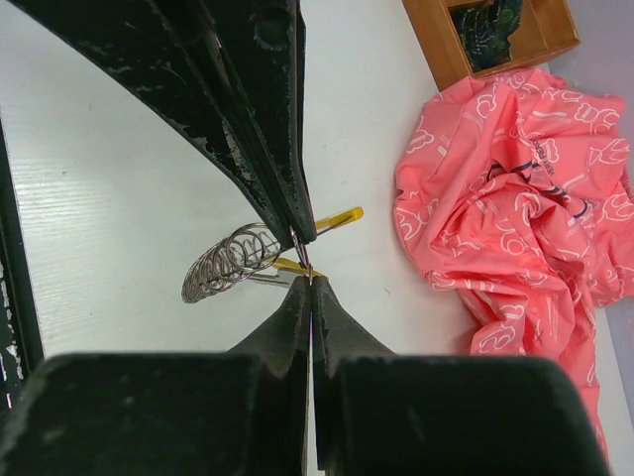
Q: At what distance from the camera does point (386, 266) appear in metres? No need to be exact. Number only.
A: 0.42
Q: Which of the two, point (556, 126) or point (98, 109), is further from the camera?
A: point (556, 126)
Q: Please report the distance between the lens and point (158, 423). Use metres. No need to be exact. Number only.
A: 0.03
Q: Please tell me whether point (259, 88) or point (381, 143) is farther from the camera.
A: point (381, 143)
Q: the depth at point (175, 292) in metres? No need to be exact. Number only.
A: 0.32
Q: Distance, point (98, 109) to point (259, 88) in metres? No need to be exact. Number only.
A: 0.28
